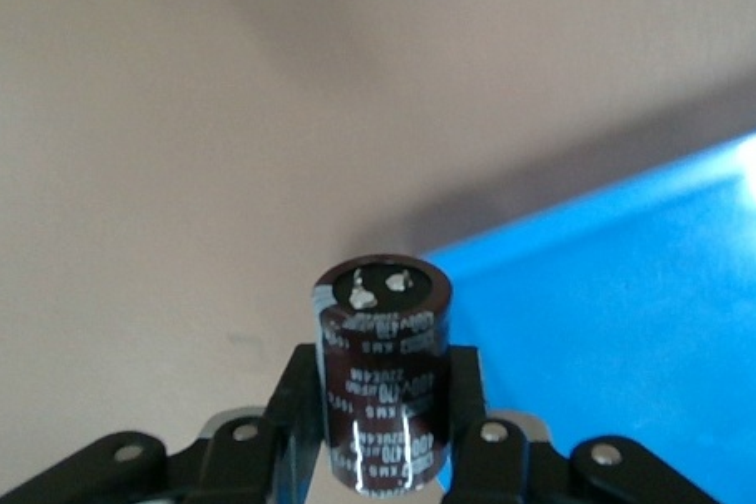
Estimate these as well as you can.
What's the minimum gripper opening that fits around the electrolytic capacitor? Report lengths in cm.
2.8

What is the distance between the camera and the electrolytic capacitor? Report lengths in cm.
13.3

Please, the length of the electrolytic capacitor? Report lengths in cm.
5.4

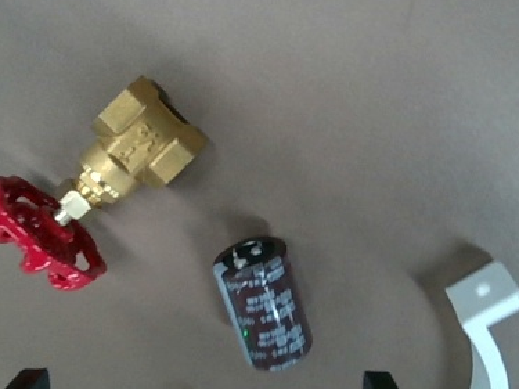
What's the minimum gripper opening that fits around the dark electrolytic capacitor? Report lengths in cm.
2.8

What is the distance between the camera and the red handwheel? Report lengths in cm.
18.6

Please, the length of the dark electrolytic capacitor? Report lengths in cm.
5.3

